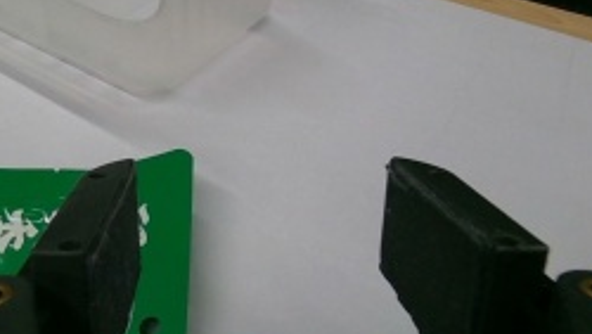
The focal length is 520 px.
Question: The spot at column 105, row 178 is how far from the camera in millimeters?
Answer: approximately 89 millimetres

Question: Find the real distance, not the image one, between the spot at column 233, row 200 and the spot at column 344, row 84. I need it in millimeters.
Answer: approximately 110 millimetres

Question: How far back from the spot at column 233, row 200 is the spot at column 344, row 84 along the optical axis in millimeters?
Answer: approximately 68 millimetres

